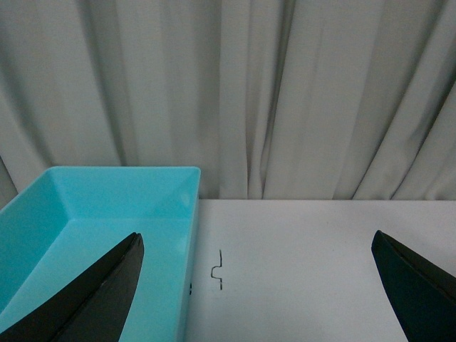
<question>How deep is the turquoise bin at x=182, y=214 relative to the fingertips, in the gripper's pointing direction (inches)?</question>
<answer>It's 12.5 in.</answer>
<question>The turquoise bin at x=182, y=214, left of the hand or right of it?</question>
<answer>Left, as far as I can tell.</answer>
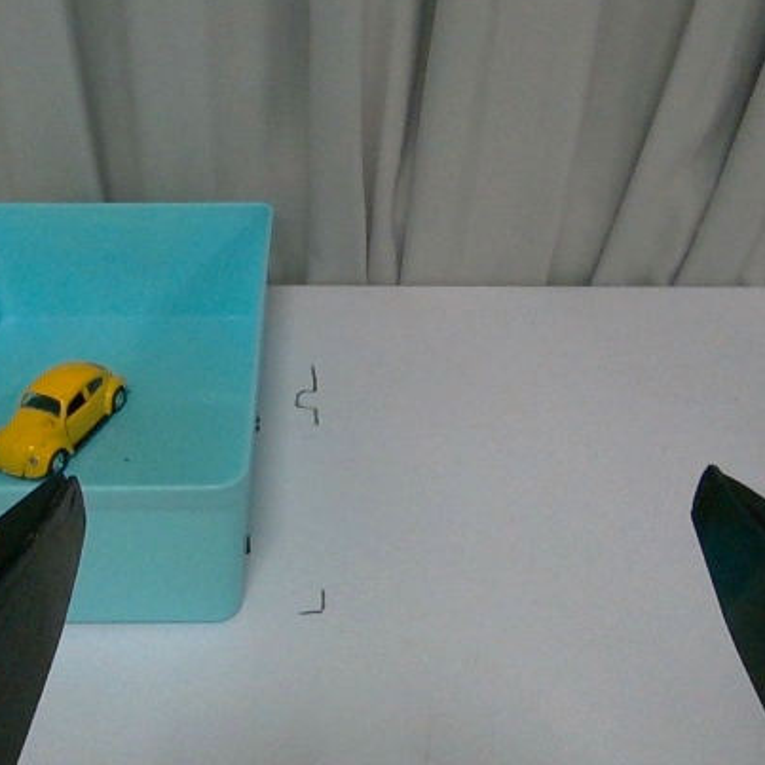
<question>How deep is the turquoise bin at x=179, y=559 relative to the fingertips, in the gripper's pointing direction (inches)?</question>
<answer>It's 6.9 in.</answer>
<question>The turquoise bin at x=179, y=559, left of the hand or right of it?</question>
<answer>Left, as far as I can tell.</answer>
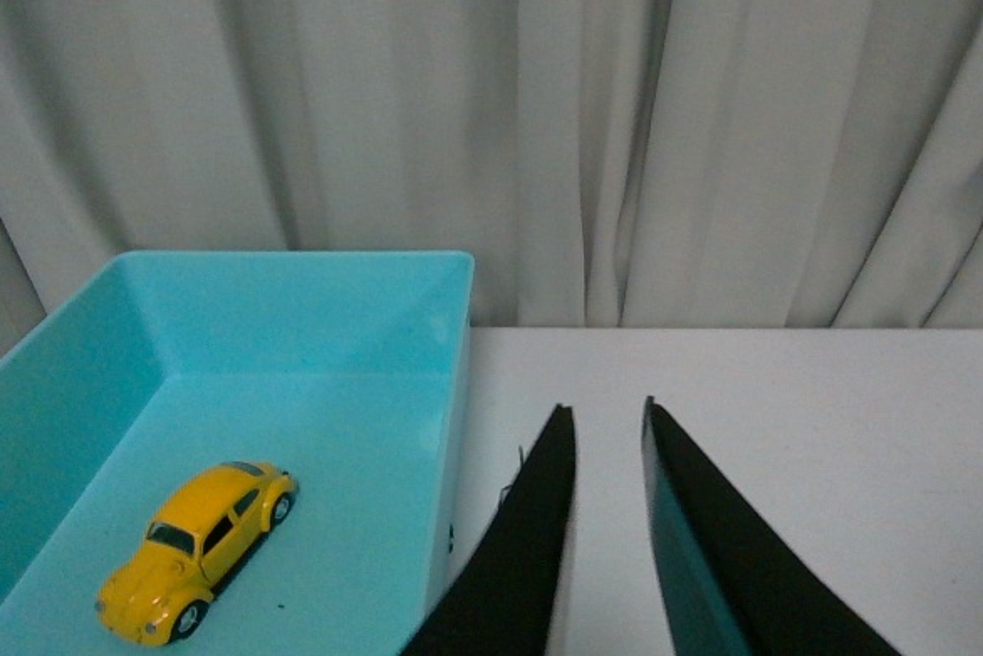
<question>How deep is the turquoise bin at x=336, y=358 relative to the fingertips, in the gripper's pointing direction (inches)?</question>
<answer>It's 12.4 in.</answer>
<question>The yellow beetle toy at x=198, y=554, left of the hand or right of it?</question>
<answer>Left, as far as I can tell.</answer>
